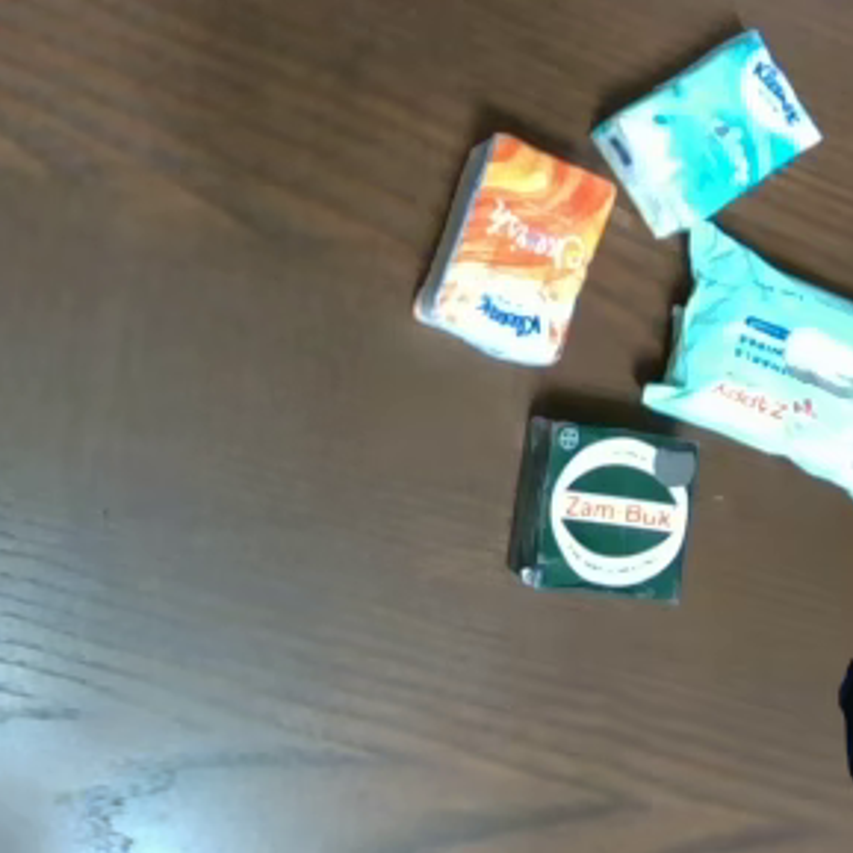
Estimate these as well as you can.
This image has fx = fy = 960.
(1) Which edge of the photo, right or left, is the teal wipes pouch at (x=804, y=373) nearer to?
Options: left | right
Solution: right
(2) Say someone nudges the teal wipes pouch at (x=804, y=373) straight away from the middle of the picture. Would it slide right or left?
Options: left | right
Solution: right
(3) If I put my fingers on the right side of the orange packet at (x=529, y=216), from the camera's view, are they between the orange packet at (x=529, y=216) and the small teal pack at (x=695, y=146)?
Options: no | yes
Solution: yes
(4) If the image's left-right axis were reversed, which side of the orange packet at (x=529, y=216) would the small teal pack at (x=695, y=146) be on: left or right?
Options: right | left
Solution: left
